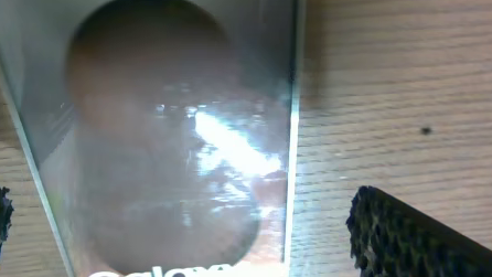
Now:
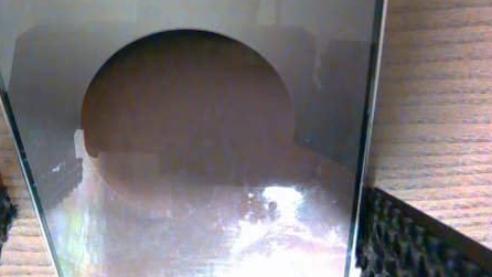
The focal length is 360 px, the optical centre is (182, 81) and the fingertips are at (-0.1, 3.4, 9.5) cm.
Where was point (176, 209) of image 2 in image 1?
[149, 147]
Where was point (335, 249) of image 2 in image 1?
[276, 174]
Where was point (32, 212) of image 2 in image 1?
[25, 159]
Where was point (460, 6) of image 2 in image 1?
out of view
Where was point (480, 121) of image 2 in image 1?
[388, 67]
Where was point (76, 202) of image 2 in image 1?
[65, 149]
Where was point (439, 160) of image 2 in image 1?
[358, 100]
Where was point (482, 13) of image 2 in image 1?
out of view
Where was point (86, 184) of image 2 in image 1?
[74, 132]
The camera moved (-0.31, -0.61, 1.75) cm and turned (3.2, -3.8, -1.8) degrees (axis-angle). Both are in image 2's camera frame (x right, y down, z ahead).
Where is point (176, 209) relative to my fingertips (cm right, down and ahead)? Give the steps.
In image 1: (149, 147)
Lens distortion: small
Corrected for the turn = (149, 147) rotated by (-3.2, 3.8, 1.8) degrees = (170, 167)
Parallax in y = 167 - 209 = -42 px
Pixels from centre = 167 - 81 = 86 px
Depth = (focal length × move down - pixels from centre × move ahead) / parallax = (360 × (-0.61) - 86 × 1.75) / (-42) = (-219.6 - 150.5) / (-42) = -370.1 / (-42) = 8.8 cm
Right of the camera = (x - centre x) × depth / focal length = (176 - 182) × 8.8 / 360 = -0.1 cm
Down from the camera = (y - centre y) × depth / focal length = (209 - 81) × 8.8 / 360 = 3.1 cm
From the fingertips = (right, down, depth) - fingertips = (-0.1, 3.1, 8.8) - (-0.1, 3.4, 9.5) = (0.0, -0.3, -0.7) cm
Would closing now pinch that exact spot? yes
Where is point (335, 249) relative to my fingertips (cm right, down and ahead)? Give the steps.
In image 1: (276, 174)
Lens distortion: small
Corrected for the turn = (276, 174) rotated by (-3.2, 3.8, 1.8) degrees = (300, 201)
Parallax in y = 201 - 249 = -48 px
Pixels from centre = 201 - 81 = 120 px
Depth = (focal length × move down - pixels from centre × move ahead) / parallax = (360 × (-0.61) - 120 × 1.75) / (-48) = (-219.6 - 210) / (-48) = -429.6 / (-48) = 9.0 cm
Right of the camera ≈ 3.9 cm
Down from the camera ≈ 4.3 cm
From the fingertips = (right, down, depth) - fingertips = (3.9, 4.3, 9.0) - (-0.1, 3.4, 9.5) = (4.0, 0.9, -0.5) cm
Would closing now pinch that exact spot? maybe
